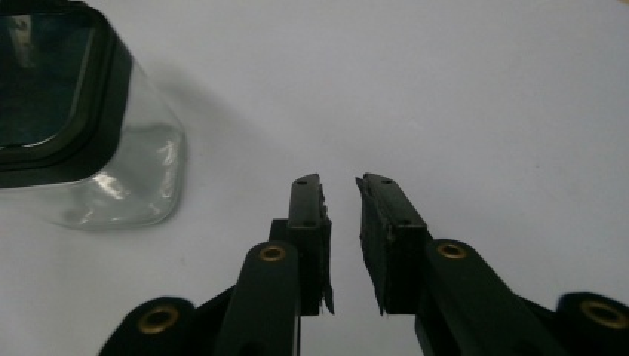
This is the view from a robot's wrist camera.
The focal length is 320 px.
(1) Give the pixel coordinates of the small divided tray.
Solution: can't see any small divided tray
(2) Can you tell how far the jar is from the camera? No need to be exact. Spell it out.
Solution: twelve centimetres
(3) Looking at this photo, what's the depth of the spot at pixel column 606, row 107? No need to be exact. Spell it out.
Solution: twenty-two centimetres
